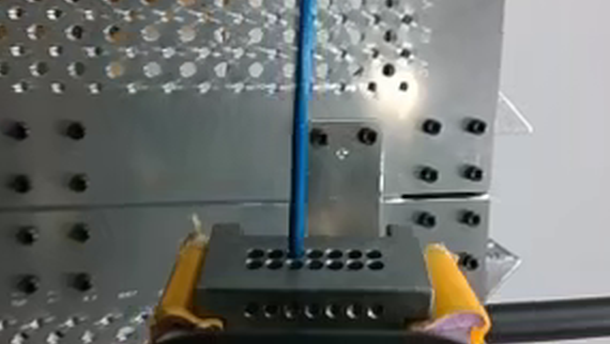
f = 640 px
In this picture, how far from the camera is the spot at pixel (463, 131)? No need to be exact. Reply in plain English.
Approximately 41 cm.
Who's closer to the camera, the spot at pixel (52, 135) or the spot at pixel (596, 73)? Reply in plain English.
The spot at pixel (52, 135) is closer.
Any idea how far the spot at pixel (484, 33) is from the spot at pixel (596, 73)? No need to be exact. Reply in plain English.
~9 cm
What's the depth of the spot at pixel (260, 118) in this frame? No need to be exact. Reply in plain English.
Maybe 38 cm.
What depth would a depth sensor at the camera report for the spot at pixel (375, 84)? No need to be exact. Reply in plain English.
It's roughly 39 cm from the lens.
